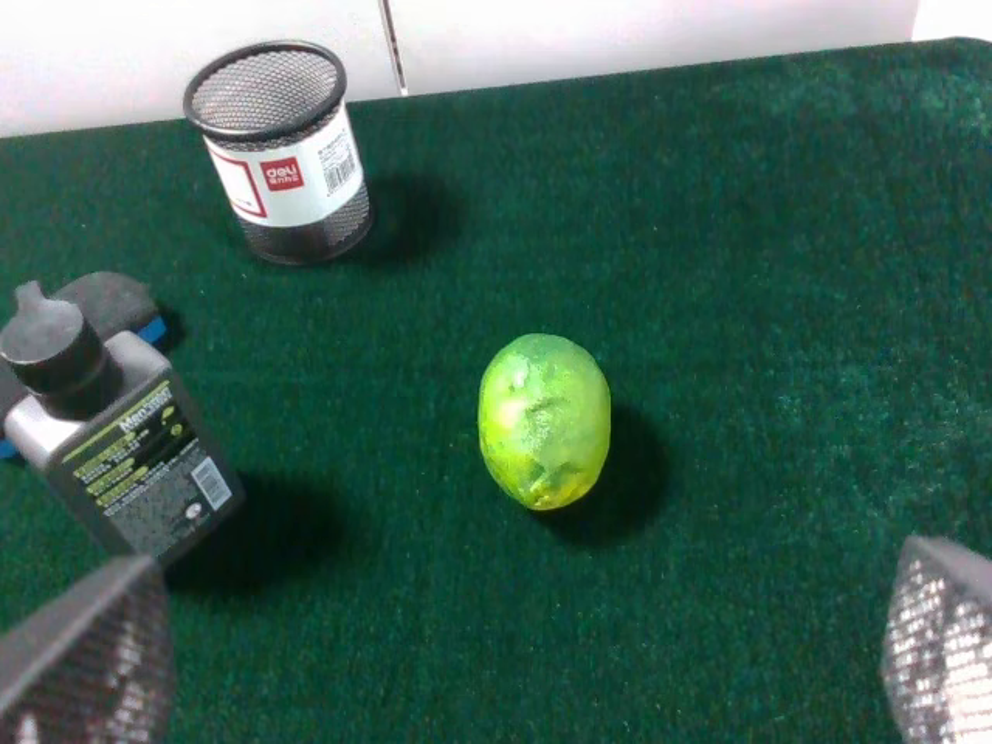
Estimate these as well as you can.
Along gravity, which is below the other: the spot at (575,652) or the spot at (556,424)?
the spot at (575,652)
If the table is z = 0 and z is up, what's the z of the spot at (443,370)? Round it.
roughly 0.00 m
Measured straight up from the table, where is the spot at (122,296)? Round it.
roughly 0.03 m
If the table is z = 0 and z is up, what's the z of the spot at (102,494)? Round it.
roughly 0.07 m
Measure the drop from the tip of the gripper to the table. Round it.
roughly 0.26 m
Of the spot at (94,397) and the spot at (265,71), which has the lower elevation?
the spot at (265,71)
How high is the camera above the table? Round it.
roughly 0.37 m
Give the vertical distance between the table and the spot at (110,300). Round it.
roughly 0.03 m
